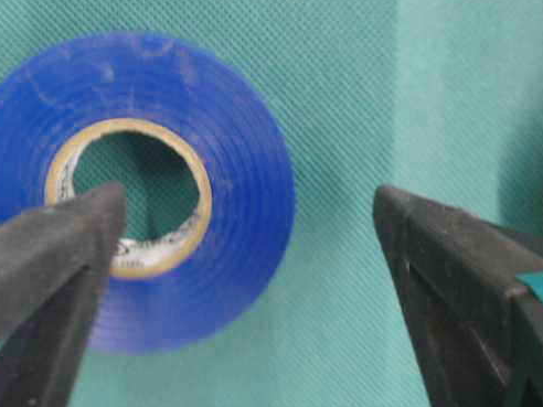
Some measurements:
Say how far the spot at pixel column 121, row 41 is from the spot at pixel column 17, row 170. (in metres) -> 0.037
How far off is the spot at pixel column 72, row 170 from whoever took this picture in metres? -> 0.165
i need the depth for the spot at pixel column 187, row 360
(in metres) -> 0.185
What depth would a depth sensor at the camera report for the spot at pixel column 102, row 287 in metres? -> 0.152
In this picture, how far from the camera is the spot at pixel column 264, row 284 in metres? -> 0.161
